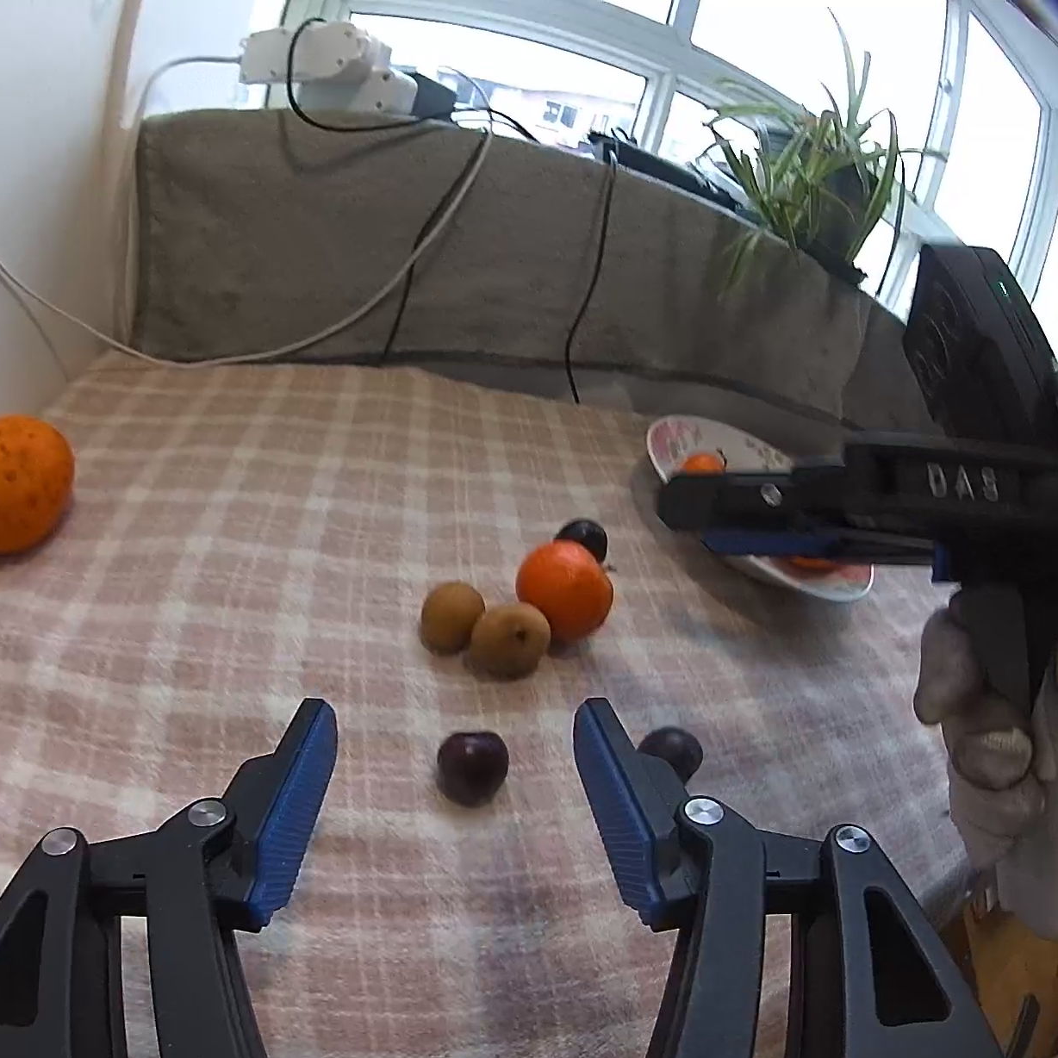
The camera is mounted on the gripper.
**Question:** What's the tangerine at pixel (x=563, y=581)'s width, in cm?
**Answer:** 4.0 cm

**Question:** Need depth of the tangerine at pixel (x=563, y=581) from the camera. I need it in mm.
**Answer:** 199 mm

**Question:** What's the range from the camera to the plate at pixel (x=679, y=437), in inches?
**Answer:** 13.3 in

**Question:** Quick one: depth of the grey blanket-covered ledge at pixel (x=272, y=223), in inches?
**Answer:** 11.8 in

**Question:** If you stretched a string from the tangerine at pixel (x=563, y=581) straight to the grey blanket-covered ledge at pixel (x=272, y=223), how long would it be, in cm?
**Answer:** 32.0 cm

